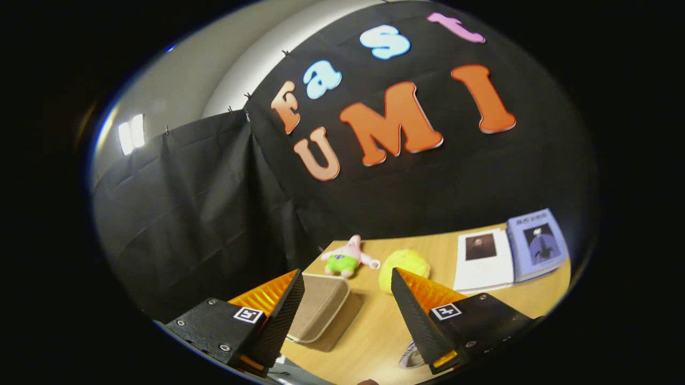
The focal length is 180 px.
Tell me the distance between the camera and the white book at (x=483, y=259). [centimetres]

36.9

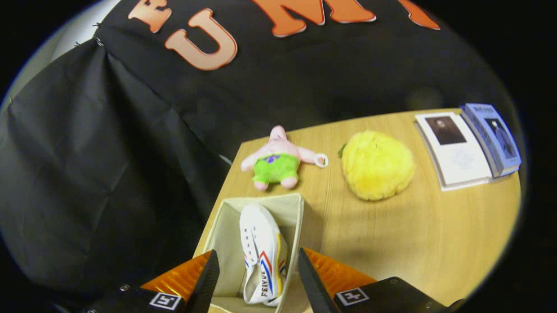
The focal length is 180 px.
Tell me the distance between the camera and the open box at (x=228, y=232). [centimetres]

41.3

